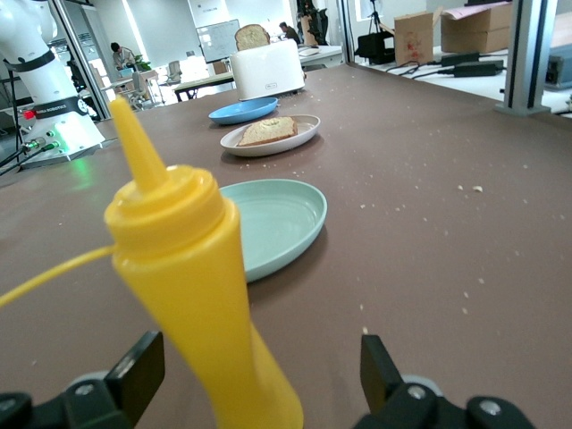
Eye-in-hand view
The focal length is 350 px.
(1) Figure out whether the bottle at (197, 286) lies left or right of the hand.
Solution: My answer: left.
